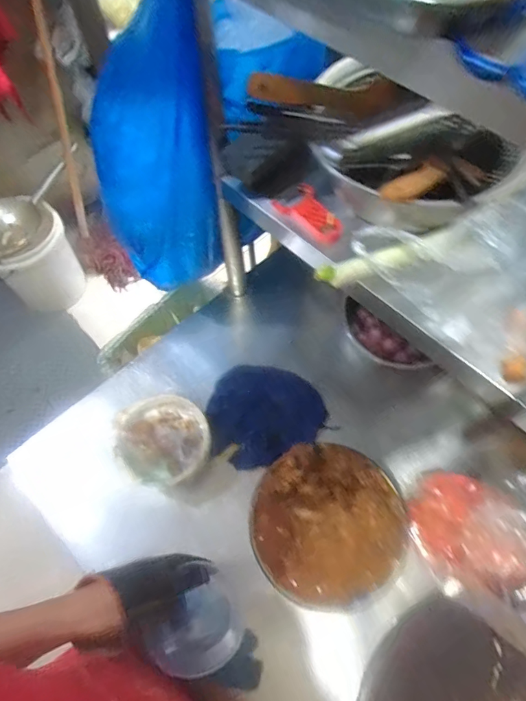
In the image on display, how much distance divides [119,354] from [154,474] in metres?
0.56

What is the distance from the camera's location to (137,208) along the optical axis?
2.128 feet

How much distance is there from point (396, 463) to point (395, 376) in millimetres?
168

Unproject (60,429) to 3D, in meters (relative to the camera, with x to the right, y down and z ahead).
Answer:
(-0.351, 0.136, 0.758)

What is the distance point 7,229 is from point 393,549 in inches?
58.44

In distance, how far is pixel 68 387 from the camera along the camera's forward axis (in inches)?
64.41

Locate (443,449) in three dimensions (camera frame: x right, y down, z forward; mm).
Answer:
(321, 176, 777)

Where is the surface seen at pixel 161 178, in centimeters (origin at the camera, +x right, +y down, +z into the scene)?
(-14.2, -24.0, 61.1)

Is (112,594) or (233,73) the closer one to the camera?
(112,594)

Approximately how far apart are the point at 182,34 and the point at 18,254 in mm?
1175

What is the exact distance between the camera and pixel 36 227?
1.46 m

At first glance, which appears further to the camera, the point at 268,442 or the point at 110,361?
the point at 110,361

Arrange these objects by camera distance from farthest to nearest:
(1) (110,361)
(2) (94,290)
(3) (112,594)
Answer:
(2) (94,290) → (1) (110,361) → (3) (112,594)

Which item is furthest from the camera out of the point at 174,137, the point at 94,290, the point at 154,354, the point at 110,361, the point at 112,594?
the point at 94,290

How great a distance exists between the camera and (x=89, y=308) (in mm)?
1786

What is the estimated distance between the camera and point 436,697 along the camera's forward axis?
54.5 centimetres

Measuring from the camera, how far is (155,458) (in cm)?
70.5

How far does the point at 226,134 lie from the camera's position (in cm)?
54.0

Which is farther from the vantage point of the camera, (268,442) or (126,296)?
(126,296)

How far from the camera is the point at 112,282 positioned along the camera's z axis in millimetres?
1768

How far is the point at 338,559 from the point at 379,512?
3.36 inches

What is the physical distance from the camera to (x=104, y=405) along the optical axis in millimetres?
778

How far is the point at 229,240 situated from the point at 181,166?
0.17m
